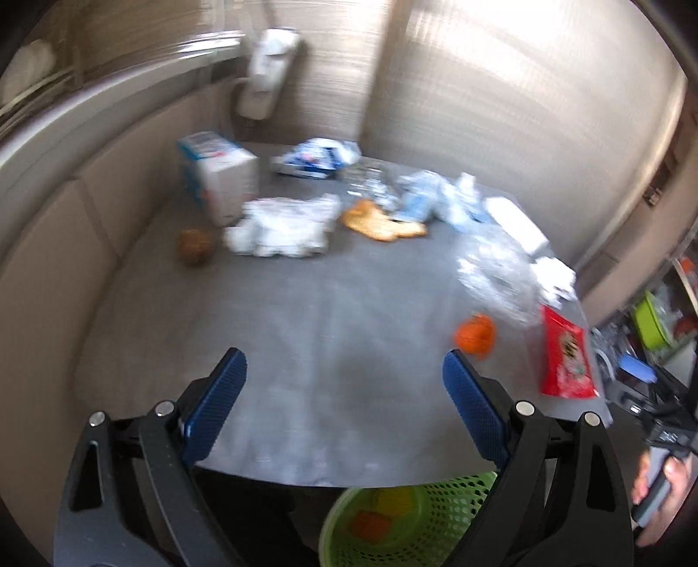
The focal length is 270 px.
The distance between the lens and the orange-brown wrapper at (384, 220) is 11 inches.
The image puts the orange peel at (476, 334) at a depth of 7 inches.
The actual distance between the red packet at (567, 358) and the orange-brown wrapper at (384, 220) is close to 10 inches.
Along the camera's viewing axis, the red packet at (567, 358) is 8 inches out.
Along the camera's viewing axis, the white tissue wad at (284, 227) is 8 inches out.
The image puts the brown ball at (194, 247) at a depth of 7 inches.
The camera is separated from the spot at (321, 260) by 9 inches.
